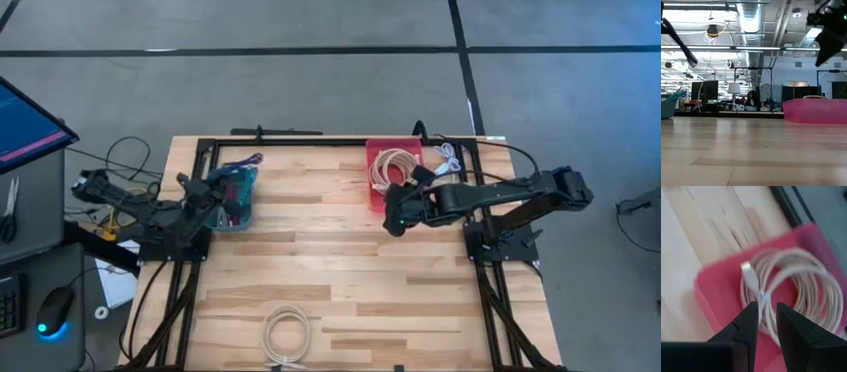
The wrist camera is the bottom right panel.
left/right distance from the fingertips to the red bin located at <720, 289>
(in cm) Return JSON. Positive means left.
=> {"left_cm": 6.0}
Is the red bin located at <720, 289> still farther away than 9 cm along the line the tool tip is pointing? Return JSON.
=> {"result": true}
